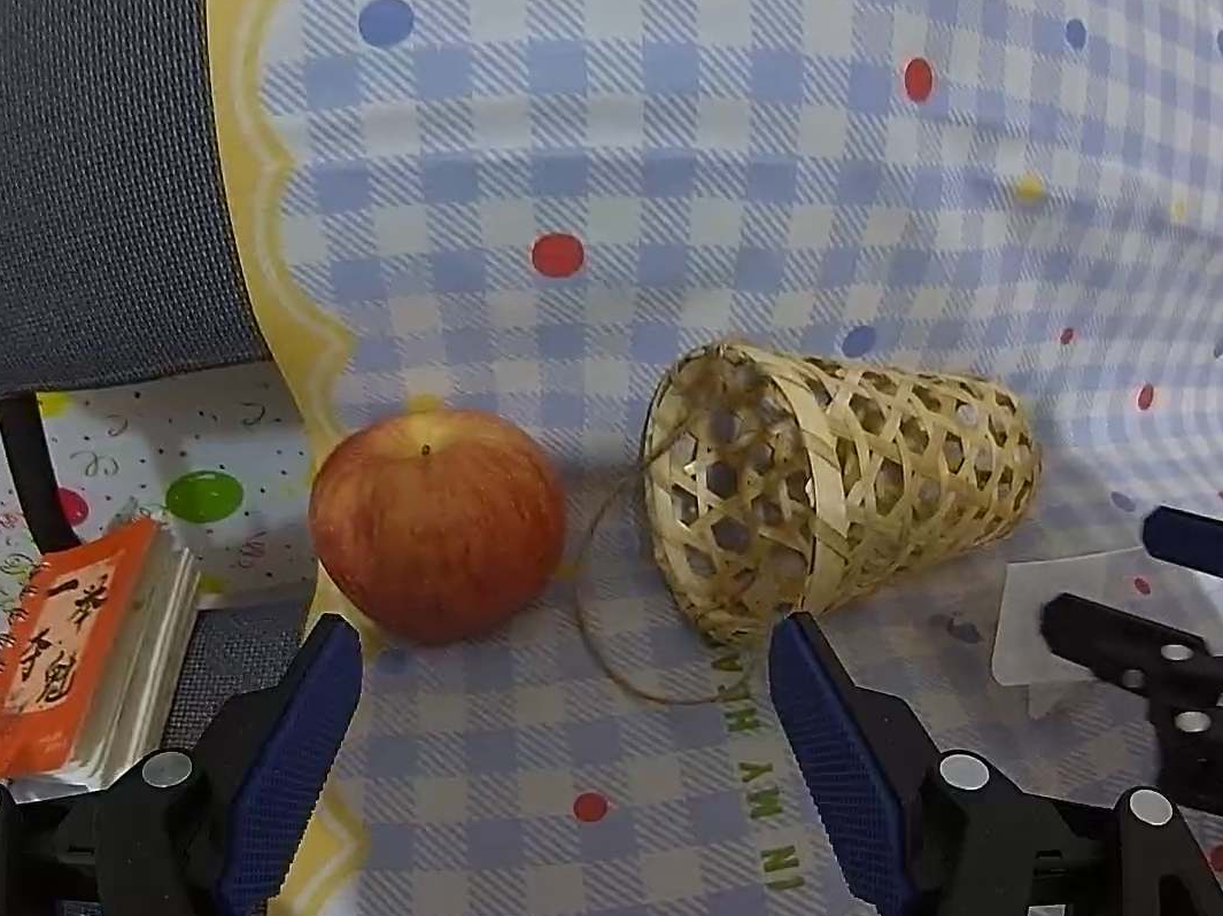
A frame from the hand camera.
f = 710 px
If I flick the woven bamboo basket seen at (799, 480) sideways toward whichever left-or-right border of the image is closest, does it go right or left?
Options: right | left
right
If this photo were rotated 180 degrees, which side would the woven bamboo basket seen at (799, 480) be on, right or left?
Options: right | left
left
